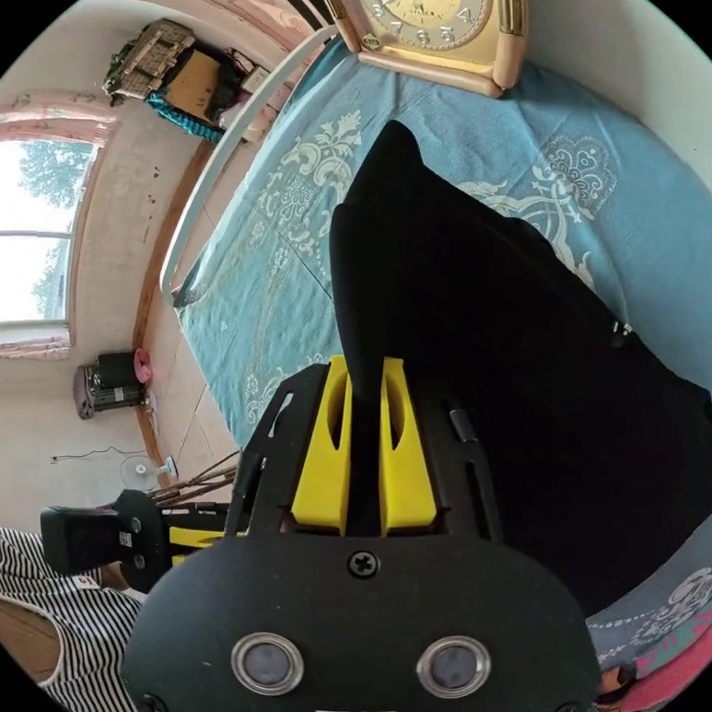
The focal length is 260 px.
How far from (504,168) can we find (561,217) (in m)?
0.139

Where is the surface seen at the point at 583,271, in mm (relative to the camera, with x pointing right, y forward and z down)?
(359, 302, -140)

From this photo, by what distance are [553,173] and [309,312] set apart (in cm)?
58.9

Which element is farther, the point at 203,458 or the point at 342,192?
the point at 203,458

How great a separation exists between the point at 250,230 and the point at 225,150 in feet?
0.989

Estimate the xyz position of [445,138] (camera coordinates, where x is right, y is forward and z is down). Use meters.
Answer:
(0.176, 0.402, -0.445)

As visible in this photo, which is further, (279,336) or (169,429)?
(169,429)

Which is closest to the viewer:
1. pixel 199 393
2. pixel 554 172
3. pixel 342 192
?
pixel 554 172

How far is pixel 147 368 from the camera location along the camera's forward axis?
367.2 centimetres

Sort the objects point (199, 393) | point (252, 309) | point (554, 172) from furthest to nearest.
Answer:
1. point (199, 393)
2. point (252, 309)
3. point (554, 172)

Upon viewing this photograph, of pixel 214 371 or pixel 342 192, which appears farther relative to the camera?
pixel 214 371

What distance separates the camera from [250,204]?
0.734 metres

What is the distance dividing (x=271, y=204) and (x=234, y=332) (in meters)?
0.414

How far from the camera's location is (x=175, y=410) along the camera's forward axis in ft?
10.510

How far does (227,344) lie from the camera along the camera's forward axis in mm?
822

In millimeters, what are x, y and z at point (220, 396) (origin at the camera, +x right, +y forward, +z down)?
(-491, 859, 142)

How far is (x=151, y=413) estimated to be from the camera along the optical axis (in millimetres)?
3971

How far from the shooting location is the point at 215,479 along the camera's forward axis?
172.7 cm

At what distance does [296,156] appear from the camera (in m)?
0.620

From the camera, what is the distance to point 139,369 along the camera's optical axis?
3.608 meters

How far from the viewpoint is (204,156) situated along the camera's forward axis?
2.310m

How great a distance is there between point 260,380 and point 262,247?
39.2cm

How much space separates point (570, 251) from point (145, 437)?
19.454 feet
